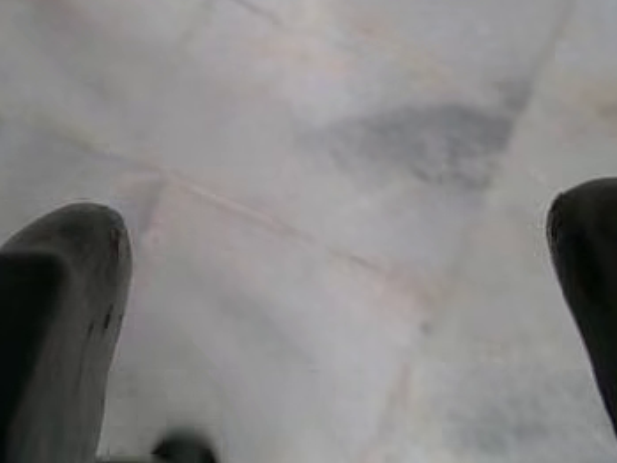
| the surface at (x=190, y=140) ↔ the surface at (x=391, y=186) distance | 0.190 m. |
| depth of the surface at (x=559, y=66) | 0.693 m. |
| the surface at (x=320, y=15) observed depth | 0.684 m. |
